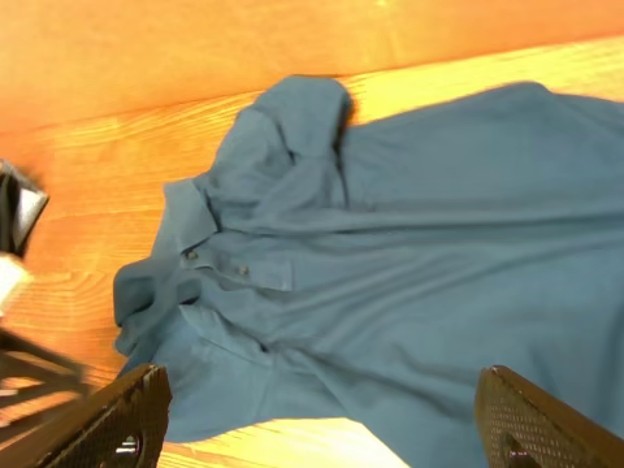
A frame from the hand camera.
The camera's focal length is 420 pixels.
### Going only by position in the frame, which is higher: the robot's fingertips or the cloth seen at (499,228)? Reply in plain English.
The cloth seen at (499,228) is higher in the frame.

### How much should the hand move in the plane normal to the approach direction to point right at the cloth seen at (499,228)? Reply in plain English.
To center the cloth seen at (499,228) on the tool axis, the gripper moves 17.2 centimetres to the right and 9.5 centimetres down.

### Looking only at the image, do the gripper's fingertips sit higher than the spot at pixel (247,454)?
Yes.

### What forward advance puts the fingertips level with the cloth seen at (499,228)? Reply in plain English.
Along the gripper's pointing direction, the cloth seen at (499,228) lies ahead of the fingertips by 30.5 centimetres.

